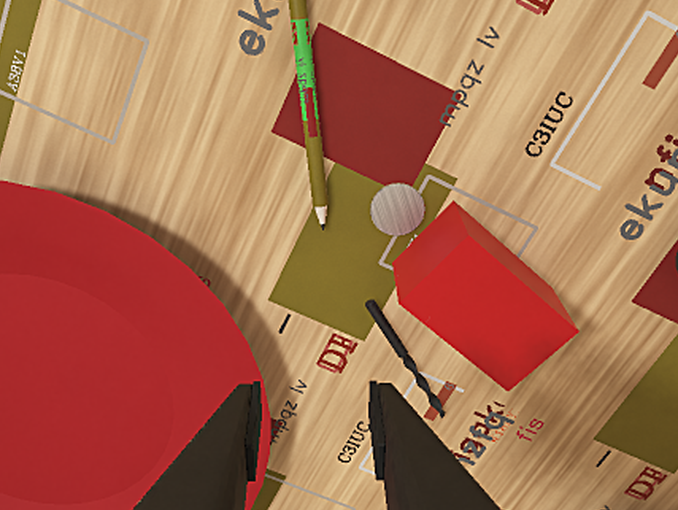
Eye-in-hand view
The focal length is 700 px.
Prompt: How far is the block near column 481, row 297 away from the pen near column 305, row 67?
A) 554 millimeters
B) 258 millimeters
C) 56 millimeters
D) 120 millimeters
Response: D

Prompt: How far is the coin near column 397, row 208 away from the plate near column 8, row 375?
A) 376 millimeters
B) 218 millimeters
C) 126 millimeters
D) 649 millimeters
Response: B

Prompt: How far is the spot at column 639, row 445 away from the spot at column 470, row 293?
A) 161 millimeters
B) 313 millimeters
C) 83 millimeters
D) 610 millimeters
Response: A

Prompt: How far is the spot at column 269, row 502 away from the spot at column 259, row 293?
A) 31 millimeters
B) 276 millimeters
C) 65 millimeters
D) 134 millimeters
Response: D

Prompt: How far is the spot at column 275, row 243 away from the spot at column 118, row 24?
A) 243 millimeters
B) 115 millimeters
Response: B

